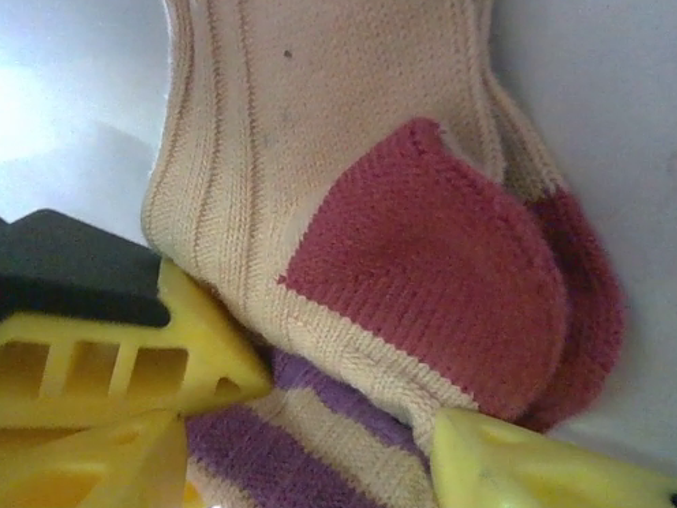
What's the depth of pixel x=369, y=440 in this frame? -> About 9.9 centimeters.
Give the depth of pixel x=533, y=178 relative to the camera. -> About 8.3 centimeters.
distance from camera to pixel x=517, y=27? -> About 7.9 centimeters.
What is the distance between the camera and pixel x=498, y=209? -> About 7.7 centimeters.
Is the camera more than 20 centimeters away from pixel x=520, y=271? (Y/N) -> N.
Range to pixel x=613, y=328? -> About 8.2 centimeters.
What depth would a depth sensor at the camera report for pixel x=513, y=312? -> About 8.1 centimeters.
